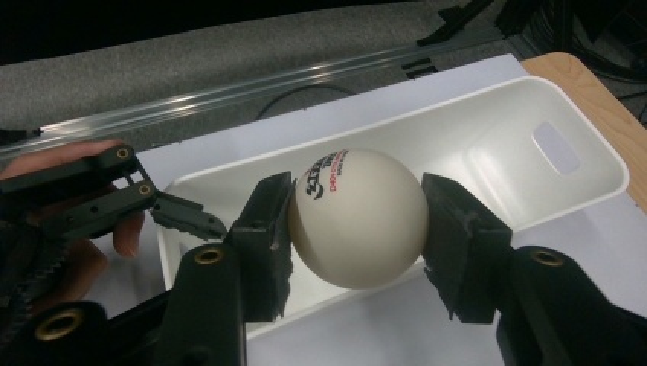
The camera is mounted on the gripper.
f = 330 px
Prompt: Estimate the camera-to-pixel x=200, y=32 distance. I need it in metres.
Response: 1.323 meters

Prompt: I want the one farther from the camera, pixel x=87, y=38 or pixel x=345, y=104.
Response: pixel x=87, y=38

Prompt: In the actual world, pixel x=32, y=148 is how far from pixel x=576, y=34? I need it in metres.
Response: 1.907 meters

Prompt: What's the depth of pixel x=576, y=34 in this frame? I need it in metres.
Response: 1.155 meters

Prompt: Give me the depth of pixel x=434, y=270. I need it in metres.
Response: 0.089 meters

